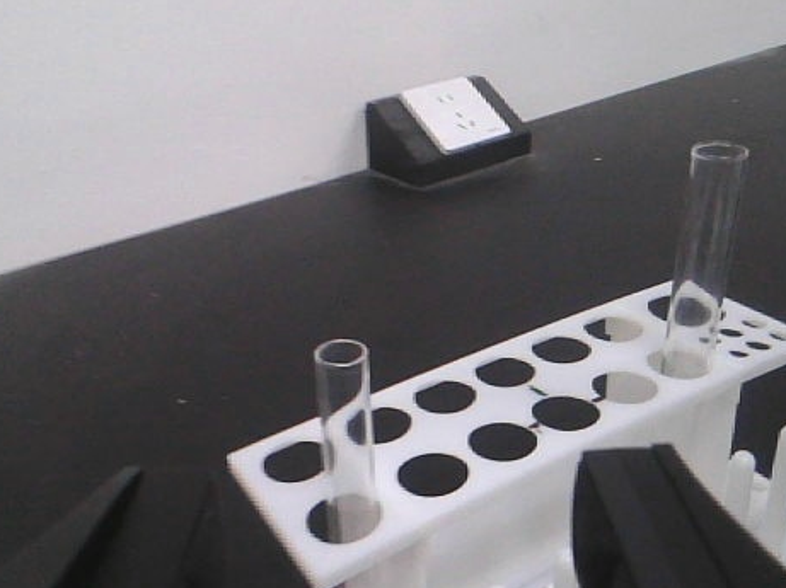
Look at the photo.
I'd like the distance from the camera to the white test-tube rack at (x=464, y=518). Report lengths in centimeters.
Somewhere near 26.3cm.
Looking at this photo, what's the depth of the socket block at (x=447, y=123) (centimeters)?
Close to 81.7cm.
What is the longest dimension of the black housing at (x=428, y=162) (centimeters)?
I make the black housing at (x=428, y=162) about 15.4cm.
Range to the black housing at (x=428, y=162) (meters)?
About 0.786m.
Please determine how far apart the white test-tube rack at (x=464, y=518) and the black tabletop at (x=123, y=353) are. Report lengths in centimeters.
Best guess: 35.0cm.
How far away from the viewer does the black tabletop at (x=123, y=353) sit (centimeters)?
About 54.9cm.
